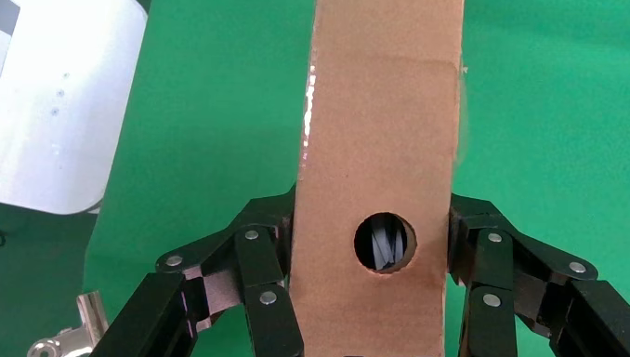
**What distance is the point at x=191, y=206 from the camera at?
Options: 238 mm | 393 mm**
393 mm

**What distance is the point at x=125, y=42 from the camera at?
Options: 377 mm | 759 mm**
759 mm

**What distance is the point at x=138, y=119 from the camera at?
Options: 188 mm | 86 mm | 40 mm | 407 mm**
407 mm

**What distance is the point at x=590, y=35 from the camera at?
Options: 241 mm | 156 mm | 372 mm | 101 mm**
372 mm

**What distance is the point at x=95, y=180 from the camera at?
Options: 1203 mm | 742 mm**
742 mm

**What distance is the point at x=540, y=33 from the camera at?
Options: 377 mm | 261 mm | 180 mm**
377 mm

